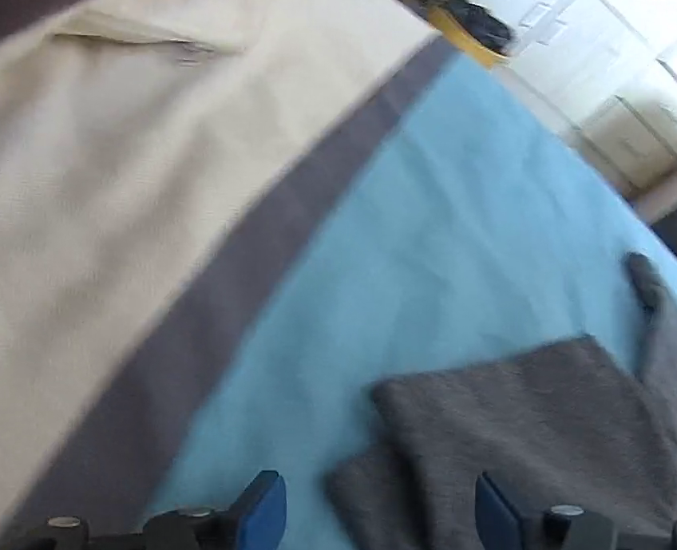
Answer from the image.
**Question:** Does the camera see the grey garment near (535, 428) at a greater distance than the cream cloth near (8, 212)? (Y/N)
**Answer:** Y

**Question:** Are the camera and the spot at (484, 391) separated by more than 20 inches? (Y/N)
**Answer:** N

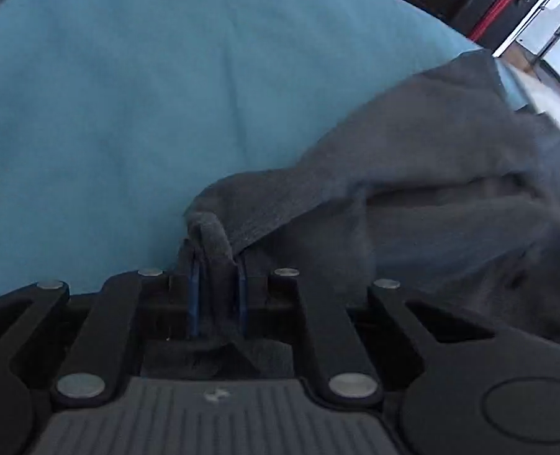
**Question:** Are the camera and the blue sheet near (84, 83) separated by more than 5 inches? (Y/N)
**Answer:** Y

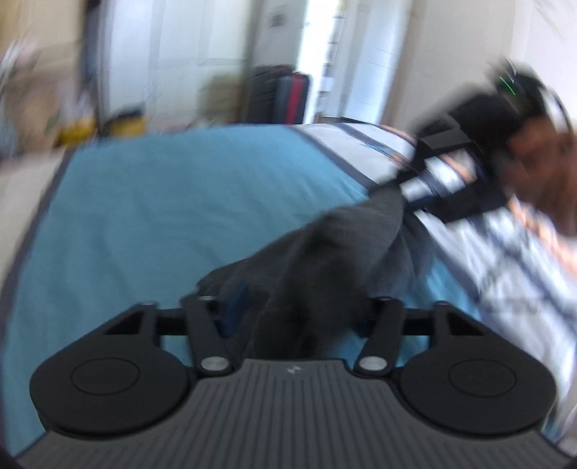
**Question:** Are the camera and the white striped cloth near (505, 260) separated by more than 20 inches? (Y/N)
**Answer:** N

